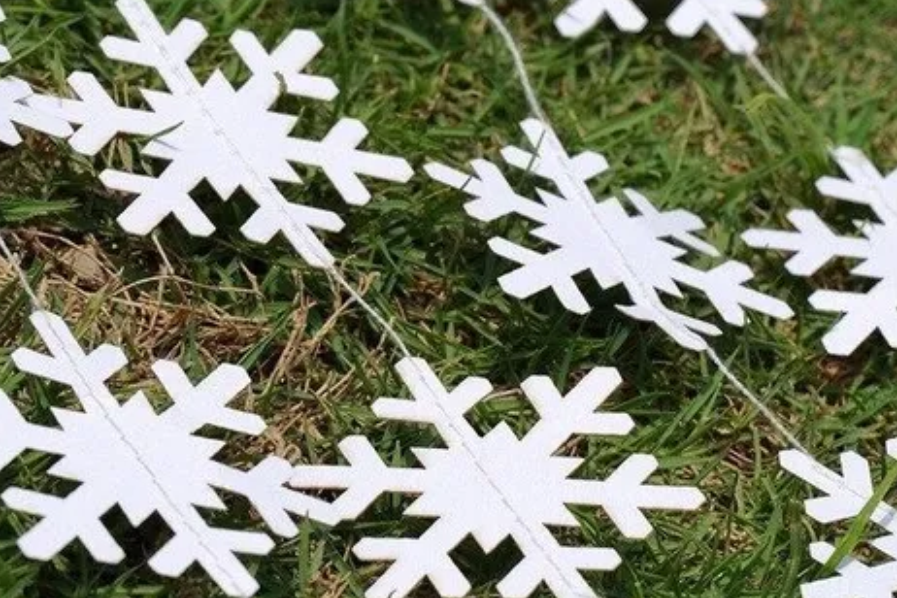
Prompt: How far back from the lens is the surface at column 845, row 435 (millimetres)?
Response: approx. 557 mm

Prompt: How far back from the lens is the paper snowflake cutout at column 498, row 488 (millimetres)?
Response: approx. 515 mm

Prompt: How far back from the lens is the surface at column 610, row 109 (millimetres)?
Response: approx. 606 mm

Prompt: How far back from the lens is the surface at column 610, row 307 (millimetres)?
Response: approx. 563 mm

Prompt: How far back from the lens is the surface at column 70, row 360 (millimetres)?
Response: approx. 513 mm

Prompt: How far is the paper snowflake cutout at column 498, row 488 away from the surface at column 610, row 307 (millimetres)?
Response: approx. 62 mm

Prompt: Give an estimate of the distance between the surface at column 610, row 109 and the surface at column 845, row 435. I need it in millimetres.
Response: approx. 96 mm

